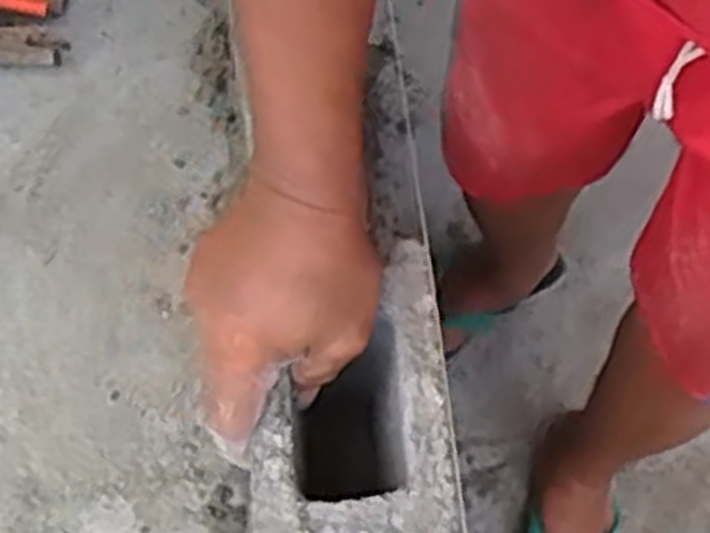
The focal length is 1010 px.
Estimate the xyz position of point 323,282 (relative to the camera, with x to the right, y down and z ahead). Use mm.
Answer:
(-15, 6, 455)

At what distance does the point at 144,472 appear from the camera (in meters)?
1.174

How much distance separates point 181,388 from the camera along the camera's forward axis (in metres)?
1.203

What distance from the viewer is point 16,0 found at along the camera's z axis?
1.318 metres

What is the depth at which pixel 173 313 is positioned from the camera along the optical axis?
4.028ft

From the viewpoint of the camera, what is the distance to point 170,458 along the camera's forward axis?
118.0 cm

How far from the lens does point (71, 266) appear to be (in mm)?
1245

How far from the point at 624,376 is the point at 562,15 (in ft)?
1.483

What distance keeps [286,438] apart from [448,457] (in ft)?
0.249

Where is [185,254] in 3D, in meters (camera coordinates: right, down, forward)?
(-0.212, -0.017, 1.252)

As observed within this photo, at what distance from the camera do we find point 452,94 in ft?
2.478

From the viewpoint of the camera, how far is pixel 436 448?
18.86 inches

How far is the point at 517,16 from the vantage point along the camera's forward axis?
625 millimetres

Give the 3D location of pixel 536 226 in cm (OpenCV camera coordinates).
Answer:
(19.6, -4.6, 110.5)
